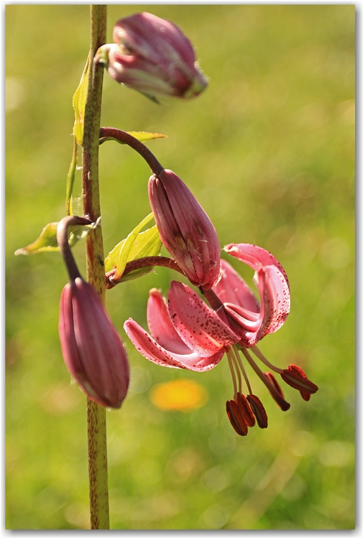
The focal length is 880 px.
Edge to edge, the lily flower at pixel (225, 333) spans 0.04 m.
Lengthwise, the drooping bud at pixel (89, 333) comes in at around 0.04 m.
Between the drooping bud at pixel (89, 333) and the lily flower at pixel (225, 333), the lens is nearest to the drooping bud.
